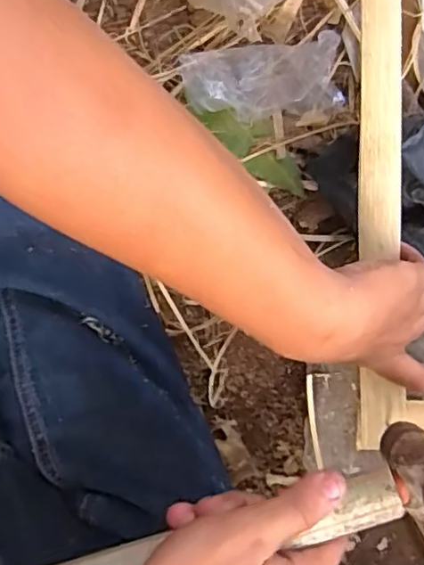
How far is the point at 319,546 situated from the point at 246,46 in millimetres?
382

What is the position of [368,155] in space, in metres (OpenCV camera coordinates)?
(0.111, -0.090, 0.399)

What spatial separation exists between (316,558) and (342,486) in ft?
0.122

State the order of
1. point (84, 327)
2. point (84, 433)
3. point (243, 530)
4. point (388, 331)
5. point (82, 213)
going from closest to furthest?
point (82, 213)
point (243, 530)
point (388, 331)
point (84, 433)
point (84, 327)

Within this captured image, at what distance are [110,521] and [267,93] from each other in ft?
1.061

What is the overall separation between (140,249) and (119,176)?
0.119ft

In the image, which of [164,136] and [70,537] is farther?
[70,537]

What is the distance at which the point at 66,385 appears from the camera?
0.409 m

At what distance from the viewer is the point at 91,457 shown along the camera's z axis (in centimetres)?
38.5

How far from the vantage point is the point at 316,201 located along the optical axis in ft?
1.589

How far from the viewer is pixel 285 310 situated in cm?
28.0

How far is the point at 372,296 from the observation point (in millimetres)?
316

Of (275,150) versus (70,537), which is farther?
(275,150)

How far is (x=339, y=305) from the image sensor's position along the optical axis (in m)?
0.293

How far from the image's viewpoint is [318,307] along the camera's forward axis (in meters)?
0.284

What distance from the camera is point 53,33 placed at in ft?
0.631

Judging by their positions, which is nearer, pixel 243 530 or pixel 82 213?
pixel 82 213

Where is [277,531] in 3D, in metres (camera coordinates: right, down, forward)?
(0.032, 0.113, 0.289)

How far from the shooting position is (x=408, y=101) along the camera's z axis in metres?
0.449

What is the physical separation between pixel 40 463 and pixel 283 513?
16.2cm

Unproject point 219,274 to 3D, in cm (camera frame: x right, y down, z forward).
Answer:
(0.4, -0.4, 25.9)

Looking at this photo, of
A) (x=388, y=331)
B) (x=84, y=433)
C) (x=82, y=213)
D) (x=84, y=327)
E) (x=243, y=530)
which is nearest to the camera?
(x=82, y=213)

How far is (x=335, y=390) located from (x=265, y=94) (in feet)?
0.783
